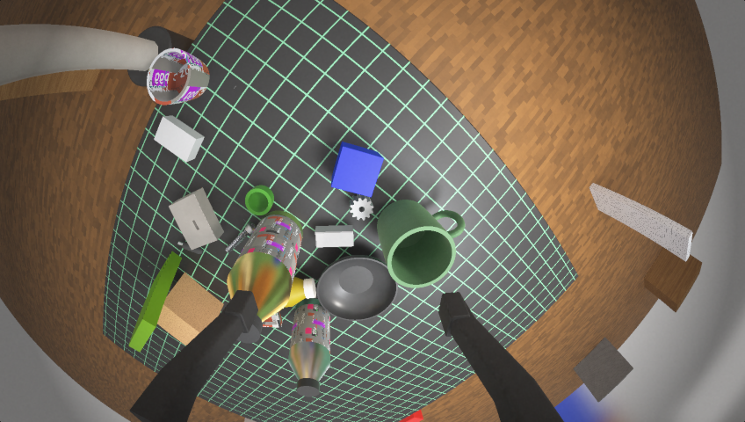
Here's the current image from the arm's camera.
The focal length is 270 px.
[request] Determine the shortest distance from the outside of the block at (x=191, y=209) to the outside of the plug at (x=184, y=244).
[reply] 0.7 centimeters
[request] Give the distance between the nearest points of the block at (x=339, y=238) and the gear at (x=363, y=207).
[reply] 1.8 centimeters
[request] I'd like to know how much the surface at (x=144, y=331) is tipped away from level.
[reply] 12°
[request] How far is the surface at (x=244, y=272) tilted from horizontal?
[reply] 62°
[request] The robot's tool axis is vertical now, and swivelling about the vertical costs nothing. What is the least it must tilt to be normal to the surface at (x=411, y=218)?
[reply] 89°
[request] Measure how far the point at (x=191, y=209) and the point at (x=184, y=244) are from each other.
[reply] 8.0 centimeters
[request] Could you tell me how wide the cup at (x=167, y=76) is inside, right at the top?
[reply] 6.1 centimeters
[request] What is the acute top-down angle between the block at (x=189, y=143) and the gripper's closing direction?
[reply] 36°
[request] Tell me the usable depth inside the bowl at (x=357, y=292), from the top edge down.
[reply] 3.0 centimeters
